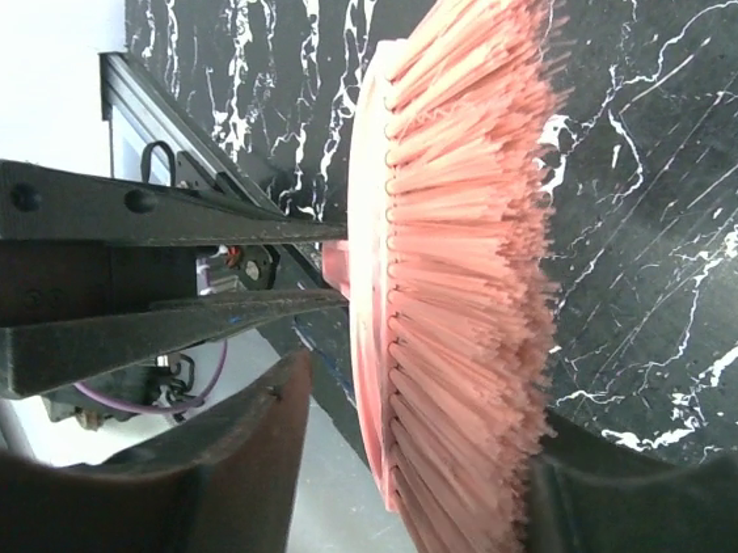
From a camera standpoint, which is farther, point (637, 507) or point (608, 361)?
point (608, 361)

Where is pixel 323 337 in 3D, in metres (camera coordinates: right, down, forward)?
(-0.043, 0.057, 0.482)

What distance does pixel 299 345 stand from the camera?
1.683 ft

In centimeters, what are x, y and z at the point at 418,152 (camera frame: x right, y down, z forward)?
(0.9, -2.2, 9.2)

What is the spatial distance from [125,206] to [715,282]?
0.245 meters

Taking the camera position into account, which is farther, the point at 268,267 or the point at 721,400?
the point at 268,267

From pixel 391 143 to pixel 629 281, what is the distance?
8.07 inches

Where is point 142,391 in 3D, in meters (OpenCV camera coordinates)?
(-0.269, 0.136, 0.612)

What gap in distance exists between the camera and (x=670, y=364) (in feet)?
0.821

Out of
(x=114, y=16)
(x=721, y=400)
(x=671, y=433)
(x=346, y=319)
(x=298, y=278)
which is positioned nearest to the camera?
(x=721, y=400)

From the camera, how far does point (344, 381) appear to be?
0.469 m

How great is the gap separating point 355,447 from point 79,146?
0.580 meters

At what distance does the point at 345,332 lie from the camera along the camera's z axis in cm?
45.3

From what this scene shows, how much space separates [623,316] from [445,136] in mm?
217

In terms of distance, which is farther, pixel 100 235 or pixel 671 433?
pixel 671 433

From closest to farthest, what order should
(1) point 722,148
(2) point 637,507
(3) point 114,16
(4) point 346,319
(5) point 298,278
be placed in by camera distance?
(2) point 637,507, (1) point 722,148, (4) point 346,319, (5) point 298,278, (3) point 114,16

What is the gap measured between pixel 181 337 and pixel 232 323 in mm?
18

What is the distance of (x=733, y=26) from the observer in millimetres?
199

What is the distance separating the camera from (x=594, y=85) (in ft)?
0.800

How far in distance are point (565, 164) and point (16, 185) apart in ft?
0.773

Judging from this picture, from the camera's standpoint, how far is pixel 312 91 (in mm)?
397

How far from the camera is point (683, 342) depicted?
0.797 ft

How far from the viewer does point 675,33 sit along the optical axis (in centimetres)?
21.4
